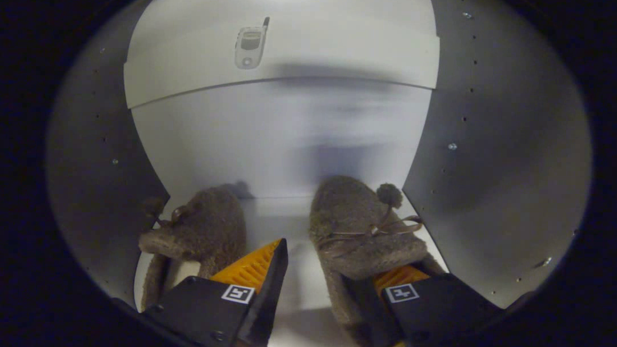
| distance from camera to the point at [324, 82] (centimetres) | 14.3 |
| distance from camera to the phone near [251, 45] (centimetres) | 11.7 |
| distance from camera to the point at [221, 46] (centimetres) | 11.4 |
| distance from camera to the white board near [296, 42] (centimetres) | 11.8 |
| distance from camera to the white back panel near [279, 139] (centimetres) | 18.0 |
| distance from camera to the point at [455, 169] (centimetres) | 12.3 |
